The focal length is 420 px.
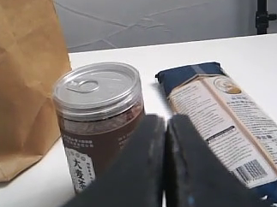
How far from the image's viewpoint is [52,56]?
0.50m

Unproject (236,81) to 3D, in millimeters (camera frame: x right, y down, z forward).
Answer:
(138, -30, 587)

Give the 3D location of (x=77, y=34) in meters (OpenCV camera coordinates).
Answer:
(-0.145, -0.164, 1.002)

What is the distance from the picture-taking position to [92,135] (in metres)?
0.35

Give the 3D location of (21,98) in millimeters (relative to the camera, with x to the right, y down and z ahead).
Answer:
(-123, -6, 457)

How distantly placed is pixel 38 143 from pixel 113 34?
0.56 metres

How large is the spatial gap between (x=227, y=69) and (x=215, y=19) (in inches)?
17.29

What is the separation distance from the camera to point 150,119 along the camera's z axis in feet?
0.37

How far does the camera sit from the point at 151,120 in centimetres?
11.3

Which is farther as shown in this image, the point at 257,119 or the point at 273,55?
the point at 273,55

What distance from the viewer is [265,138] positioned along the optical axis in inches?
17.42

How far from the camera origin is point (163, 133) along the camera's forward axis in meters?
0.10

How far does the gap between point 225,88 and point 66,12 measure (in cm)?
55.5

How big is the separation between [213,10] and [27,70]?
0.66 meters

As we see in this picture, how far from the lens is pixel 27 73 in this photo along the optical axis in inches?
17.91

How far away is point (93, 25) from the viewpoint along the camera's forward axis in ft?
3.27

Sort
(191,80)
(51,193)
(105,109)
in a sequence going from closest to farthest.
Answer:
(105,109)
(51,193)
(191,80)

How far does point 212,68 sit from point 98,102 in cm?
28.4

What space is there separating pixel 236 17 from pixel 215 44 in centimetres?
36.6

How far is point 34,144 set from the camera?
1.631 ft

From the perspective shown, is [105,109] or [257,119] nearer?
[105,109]

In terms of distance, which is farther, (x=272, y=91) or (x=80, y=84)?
(x=272, y=91)

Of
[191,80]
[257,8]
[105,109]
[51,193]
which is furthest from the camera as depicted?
[257,8]
